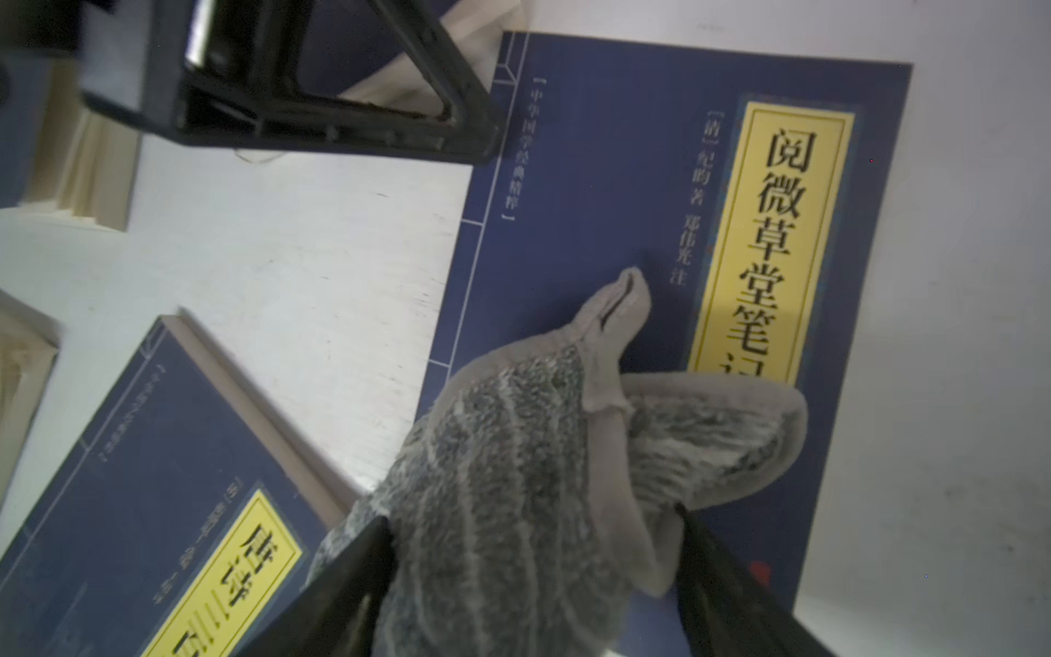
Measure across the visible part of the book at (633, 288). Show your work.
Physical size ≈ 13.5 cm
Edges: (454, 249), (851, 337)
Size in pixels = √((851 - 454)² + (337 - 249)²) = 407 px
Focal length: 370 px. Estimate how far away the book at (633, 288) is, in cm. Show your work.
Distance = focal length × physical size / size in pixels = 370 × 13.5 / 407 = 12.3 cm
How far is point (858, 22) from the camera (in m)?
0.122
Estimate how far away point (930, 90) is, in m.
0.116
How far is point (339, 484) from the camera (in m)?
0.150
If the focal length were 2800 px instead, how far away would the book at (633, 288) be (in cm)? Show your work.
Distance = focal length × physical size / size in pixels = 2800 × 13.5 / 407 = 92.9 cm
